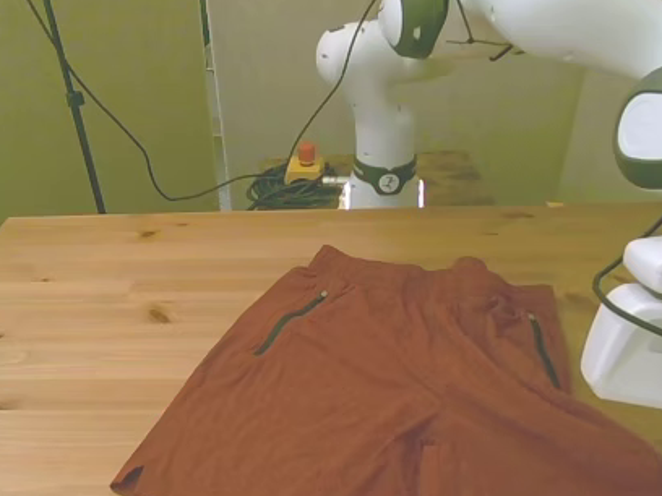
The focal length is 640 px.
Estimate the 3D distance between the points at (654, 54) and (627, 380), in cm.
32.2
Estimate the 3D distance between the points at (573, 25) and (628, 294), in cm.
28.9
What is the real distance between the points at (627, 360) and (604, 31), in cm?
32.2
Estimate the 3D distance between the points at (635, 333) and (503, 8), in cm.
34.9
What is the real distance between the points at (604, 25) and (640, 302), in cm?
30.0
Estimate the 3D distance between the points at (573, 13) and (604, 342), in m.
0.319
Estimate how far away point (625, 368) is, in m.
0.408
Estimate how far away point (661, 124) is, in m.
0.422
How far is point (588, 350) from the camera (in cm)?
43.5
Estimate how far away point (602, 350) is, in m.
0.409
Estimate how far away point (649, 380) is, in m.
0.407
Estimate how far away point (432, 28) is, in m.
0.726
